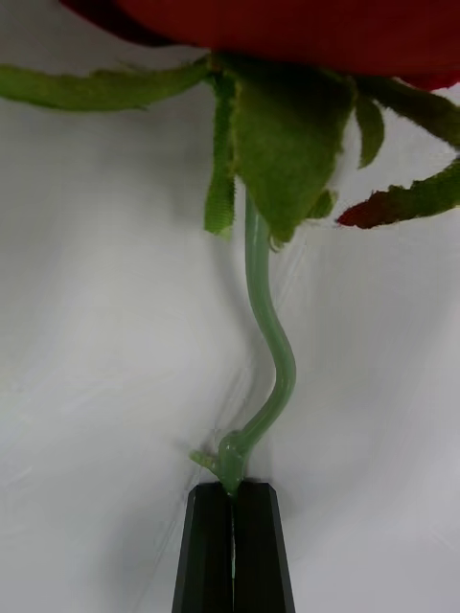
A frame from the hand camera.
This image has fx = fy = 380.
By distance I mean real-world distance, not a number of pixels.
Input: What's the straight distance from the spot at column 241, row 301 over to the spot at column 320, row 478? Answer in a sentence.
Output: It's about 0.054 m.
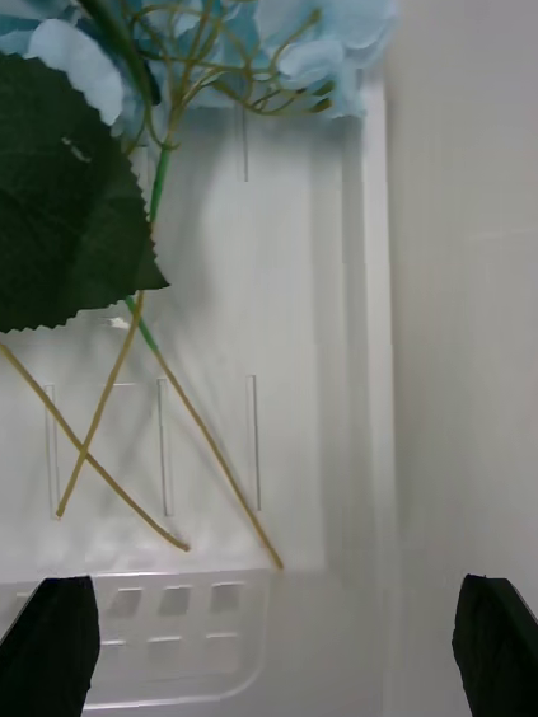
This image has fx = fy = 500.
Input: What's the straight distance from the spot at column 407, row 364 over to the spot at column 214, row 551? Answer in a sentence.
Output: It's about 0.148 m.
